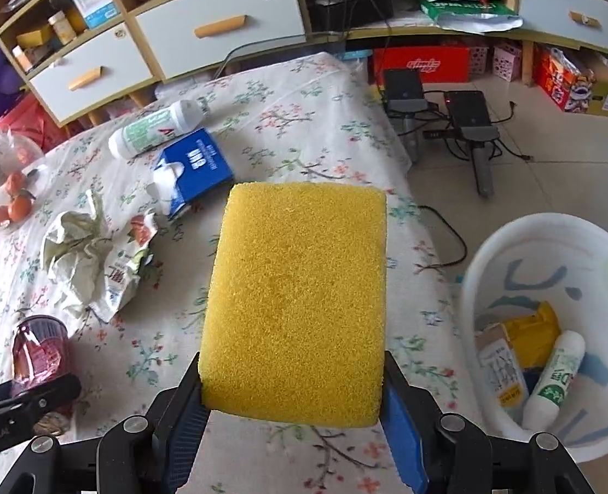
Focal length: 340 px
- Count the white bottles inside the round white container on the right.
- Just one.
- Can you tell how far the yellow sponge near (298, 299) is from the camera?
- Roughly 10 cm.
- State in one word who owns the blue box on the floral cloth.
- Unknown
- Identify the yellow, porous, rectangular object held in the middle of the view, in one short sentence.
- It is a sponge.
